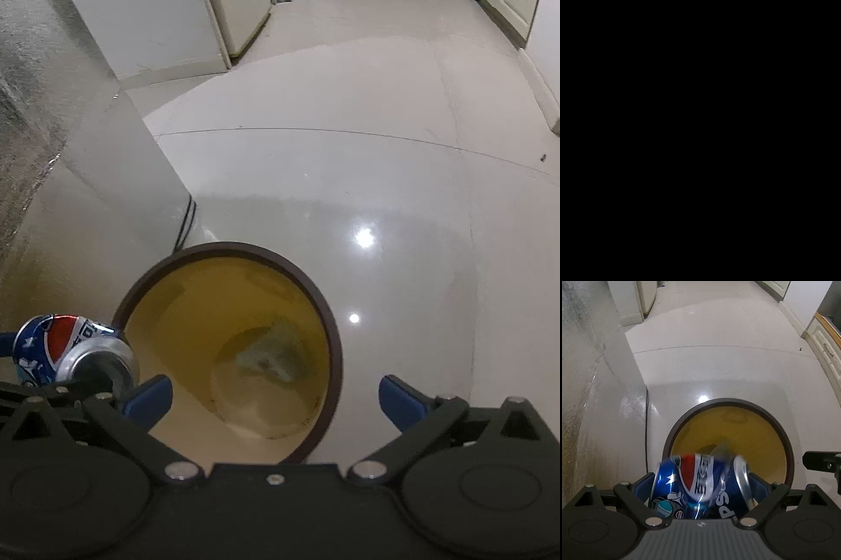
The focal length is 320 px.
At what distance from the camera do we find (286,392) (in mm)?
511

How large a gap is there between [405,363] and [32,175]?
1.965 feet

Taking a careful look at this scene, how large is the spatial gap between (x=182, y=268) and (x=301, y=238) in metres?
0.318

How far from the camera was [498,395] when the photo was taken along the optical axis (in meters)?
0.448

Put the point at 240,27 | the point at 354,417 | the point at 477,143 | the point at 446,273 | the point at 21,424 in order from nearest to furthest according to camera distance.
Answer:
1. the point at 21,424
2. the point at 354,417
3. the point at 446,273
4. the point at 477,143
5. the point at 240,27

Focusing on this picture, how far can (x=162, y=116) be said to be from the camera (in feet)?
2.793

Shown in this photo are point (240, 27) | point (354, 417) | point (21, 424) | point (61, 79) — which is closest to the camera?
point (21, 424)

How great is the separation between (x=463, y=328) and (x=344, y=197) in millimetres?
348

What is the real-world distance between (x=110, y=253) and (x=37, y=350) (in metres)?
0.278

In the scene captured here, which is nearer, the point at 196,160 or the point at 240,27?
the point at 196,160

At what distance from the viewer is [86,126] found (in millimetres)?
326

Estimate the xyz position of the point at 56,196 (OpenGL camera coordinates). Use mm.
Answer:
(-264, 103, -303)

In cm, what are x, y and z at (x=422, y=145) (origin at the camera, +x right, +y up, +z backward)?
(33.6, 32.5, -66.3)

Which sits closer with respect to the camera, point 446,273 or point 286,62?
point 446,273

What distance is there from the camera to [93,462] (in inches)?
1.99

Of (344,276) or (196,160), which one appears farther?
(196,160)

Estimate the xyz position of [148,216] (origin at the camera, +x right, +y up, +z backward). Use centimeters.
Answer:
(-22.5, 11.2, -51.3)

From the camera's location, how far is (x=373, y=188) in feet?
2.084

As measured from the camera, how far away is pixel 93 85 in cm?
31.6

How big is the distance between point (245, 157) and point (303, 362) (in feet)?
1.608

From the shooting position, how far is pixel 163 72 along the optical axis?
0.901m

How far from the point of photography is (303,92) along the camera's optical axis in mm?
788

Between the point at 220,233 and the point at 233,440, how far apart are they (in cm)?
40.3
